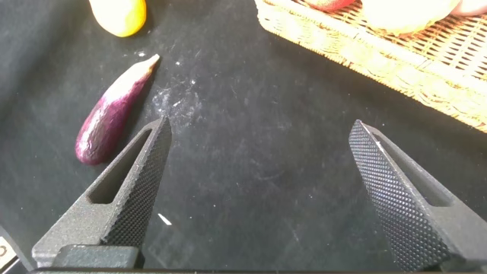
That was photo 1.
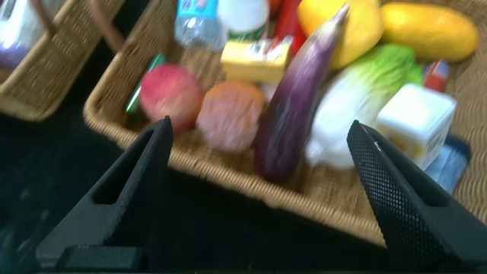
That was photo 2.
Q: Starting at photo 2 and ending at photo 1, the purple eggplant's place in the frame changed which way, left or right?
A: left
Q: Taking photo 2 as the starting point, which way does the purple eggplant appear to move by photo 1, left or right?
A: left
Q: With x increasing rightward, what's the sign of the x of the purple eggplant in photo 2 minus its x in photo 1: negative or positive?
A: positive
